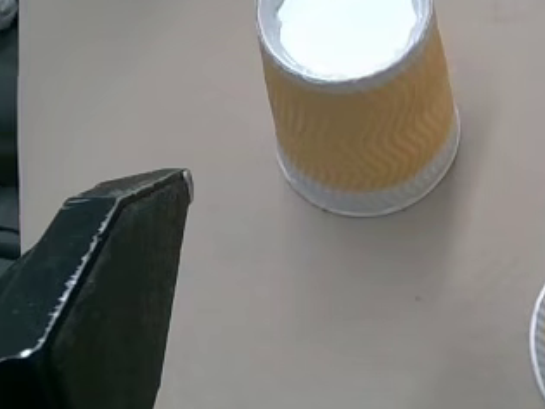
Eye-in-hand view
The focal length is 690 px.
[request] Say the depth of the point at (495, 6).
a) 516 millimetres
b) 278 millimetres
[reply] b
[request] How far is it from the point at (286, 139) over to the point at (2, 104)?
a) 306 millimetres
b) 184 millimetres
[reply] a
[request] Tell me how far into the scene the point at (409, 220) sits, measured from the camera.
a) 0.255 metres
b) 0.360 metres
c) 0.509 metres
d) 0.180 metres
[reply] a
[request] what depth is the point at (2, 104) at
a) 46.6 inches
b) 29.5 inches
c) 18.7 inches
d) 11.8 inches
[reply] c
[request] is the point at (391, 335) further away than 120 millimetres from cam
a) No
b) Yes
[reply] b
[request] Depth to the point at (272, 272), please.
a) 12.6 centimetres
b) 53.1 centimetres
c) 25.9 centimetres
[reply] c
